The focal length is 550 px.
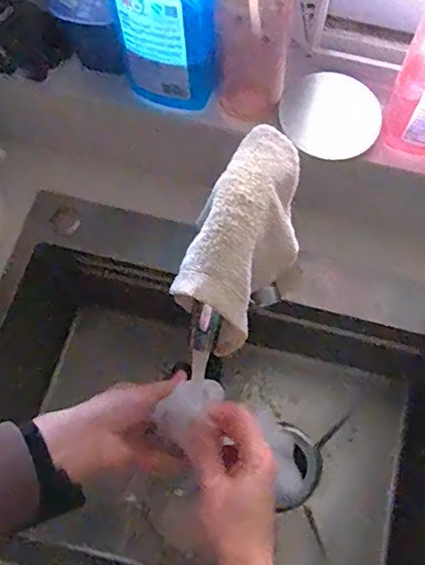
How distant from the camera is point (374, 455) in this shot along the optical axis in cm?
79.8

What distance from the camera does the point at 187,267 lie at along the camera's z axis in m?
0.37

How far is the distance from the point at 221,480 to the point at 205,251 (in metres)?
0.20

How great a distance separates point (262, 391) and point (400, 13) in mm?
548

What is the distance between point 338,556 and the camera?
2.559ft

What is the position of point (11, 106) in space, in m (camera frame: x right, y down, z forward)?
(-0.251, -0.222, 0.709)

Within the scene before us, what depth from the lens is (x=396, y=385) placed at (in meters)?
0.80

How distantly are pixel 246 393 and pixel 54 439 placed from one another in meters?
0.43

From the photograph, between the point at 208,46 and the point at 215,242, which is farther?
the point at 208,46

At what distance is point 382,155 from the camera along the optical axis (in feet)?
1.97

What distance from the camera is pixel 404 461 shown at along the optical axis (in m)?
0.77

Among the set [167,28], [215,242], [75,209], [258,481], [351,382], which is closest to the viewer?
[215,242]

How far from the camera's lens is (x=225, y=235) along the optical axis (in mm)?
357

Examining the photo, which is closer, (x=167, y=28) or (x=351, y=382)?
(x=167, y=28)

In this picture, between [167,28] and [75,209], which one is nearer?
[167,28]

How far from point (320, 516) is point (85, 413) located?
483mm

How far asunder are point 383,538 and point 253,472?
1.395ft

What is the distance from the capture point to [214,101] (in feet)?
2.03

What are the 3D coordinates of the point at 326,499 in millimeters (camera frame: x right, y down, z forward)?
(168, 318, 810)

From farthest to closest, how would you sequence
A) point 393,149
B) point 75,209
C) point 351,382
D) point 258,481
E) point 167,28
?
point 351,382 > point 75,209 > point 393,149 > point 167,28 > point 258,481

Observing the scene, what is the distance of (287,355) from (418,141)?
394 millimetres

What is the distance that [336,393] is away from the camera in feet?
2.72

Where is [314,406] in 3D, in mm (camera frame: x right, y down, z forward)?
(157, 189, 837)
